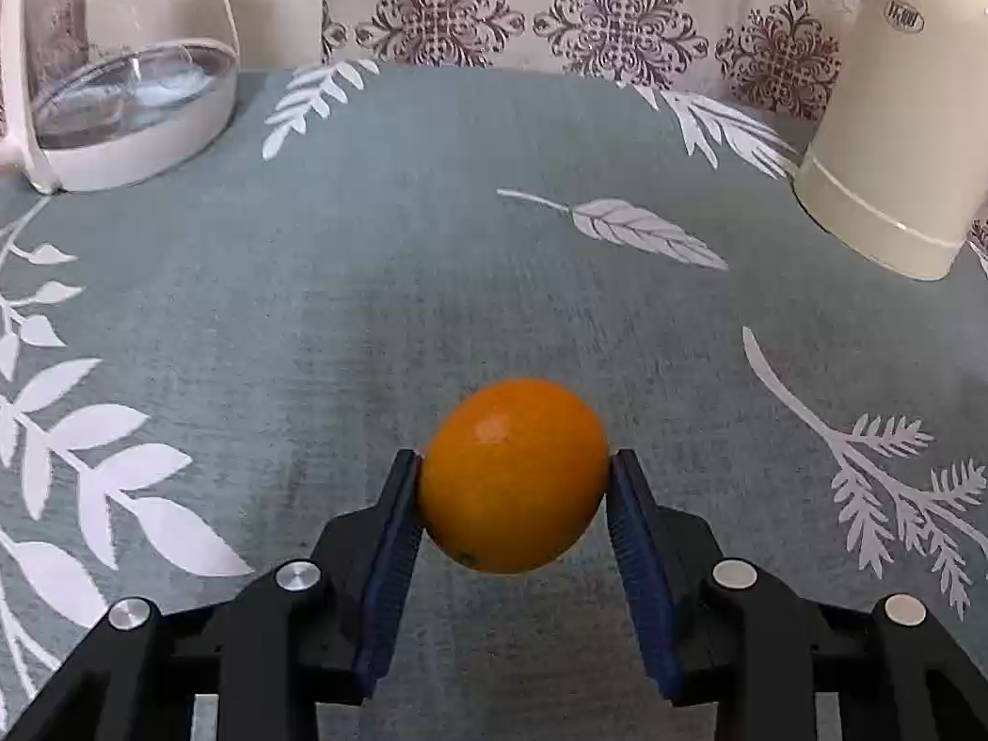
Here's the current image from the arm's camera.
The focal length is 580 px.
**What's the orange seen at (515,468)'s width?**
3.5 cm

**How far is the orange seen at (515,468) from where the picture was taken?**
10.5 cm

